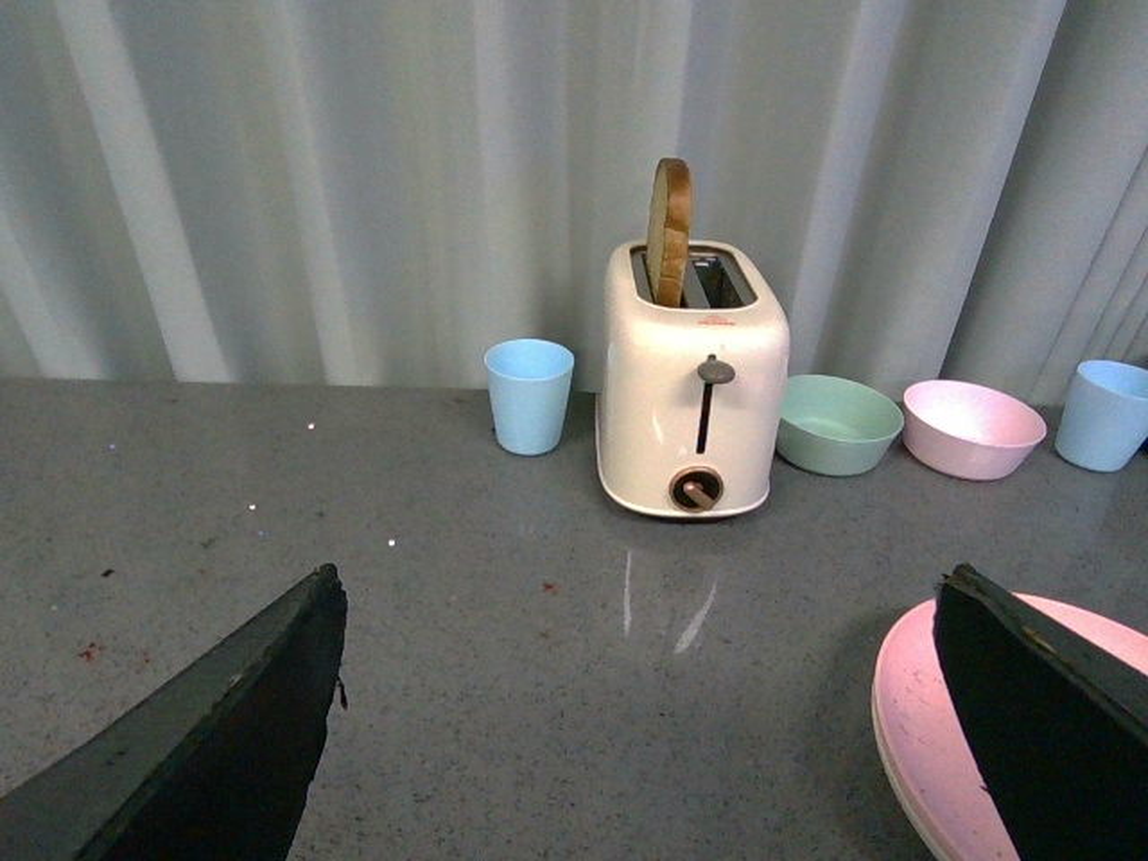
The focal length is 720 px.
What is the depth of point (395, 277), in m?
0.71
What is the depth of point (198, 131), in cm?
62.6
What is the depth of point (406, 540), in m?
0.53
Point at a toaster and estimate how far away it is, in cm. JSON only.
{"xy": [695, 372], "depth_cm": 47.8}
